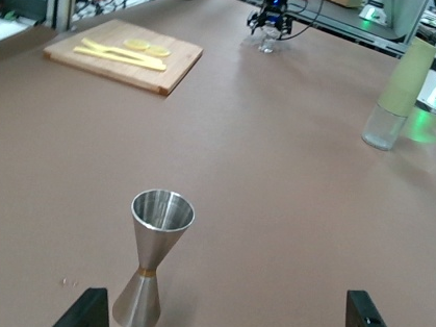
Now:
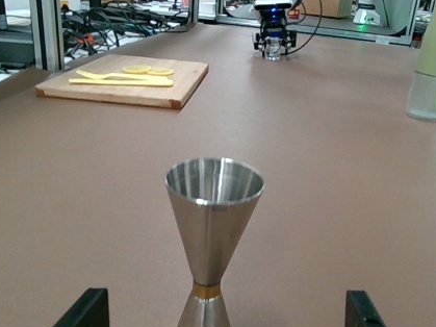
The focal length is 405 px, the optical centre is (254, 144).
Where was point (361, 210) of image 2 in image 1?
[285, 223]
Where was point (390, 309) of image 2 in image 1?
[274, 303]
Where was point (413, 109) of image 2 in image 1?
[368, 135]
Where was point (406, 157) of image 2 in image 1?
[341, 181]
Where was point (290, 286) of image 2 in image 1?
[210, 274]
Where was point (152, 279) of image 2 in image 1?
[113, 250]
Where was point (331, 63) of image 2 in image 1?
[318, 65]
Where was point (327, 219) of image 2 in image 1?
[255, 225]
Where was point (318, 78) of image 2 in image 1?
[299, 82]
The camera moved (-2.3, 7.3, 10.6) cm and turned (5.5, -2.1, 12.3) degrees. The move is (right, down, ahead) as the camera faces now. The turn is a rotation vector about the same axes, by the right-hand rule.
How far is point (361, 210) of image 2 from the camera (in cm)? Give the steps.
Same point in image 1: (285, 223)
Lens distortion: small
With the camera's turn undone = (285, 223) rotated by (-5.5, 2.1, -12.3) degrees = (322, 254)
Disparity in y = 254 - 210 = 44 px
Pixels from centre = 254 - 144 = 110 px
Depth = (focal length · move down - pixels from centre · move ahead) / disparity = (405 · 7.3 - 110 · 10.6) / 44 = (2956.5 - 1166) / 44 = 1790.5 / 44 = 40.7 cm
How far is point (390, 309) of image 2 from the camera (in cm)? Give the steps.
Same point in image 1: (274, 303)
Lens distortion: small
With the camera's turn undone = (274, 303) rotated by (-5.5, 2.1, -12.3) degrees = (329, 340)
Disparity in x = 329 - 390 = -61 px
Pixels from centre = 329 - 254 = 75 px
Depth = (focal length · move right - pixels from centre · move ahead) / disparity = (405 · (-2.3) - 75 · 10.6) / (-61) = (-931.5 - 795) / (-61) = -1726.5 / (-61) = 28.3 cm
